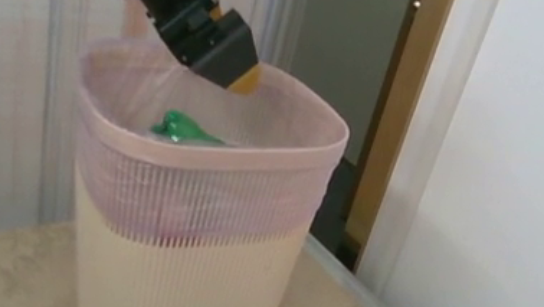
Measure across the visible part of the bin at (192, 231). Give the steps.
True size ≈ 22.0 cm
Edge pixels: (76, 214), (309, 223)
Size in the image = √((309 - 76)² + (223 - 214)²) = 233 px
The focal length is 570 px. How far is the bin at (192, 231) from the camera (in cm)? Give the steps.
Distance from the camera = focal length × true size / size in the image = 570 × 22.0 / 233 = 53.8 cm
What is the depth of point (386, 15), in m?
2.683
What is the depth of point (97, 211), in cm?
50.3
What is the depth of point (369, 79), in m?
2.797
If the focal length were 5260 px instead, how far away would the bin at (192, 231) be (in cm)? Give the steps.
Distance from the camera = focal length × true size / size in the image = 5260 × 22.0 / 233 = 496.7 cm
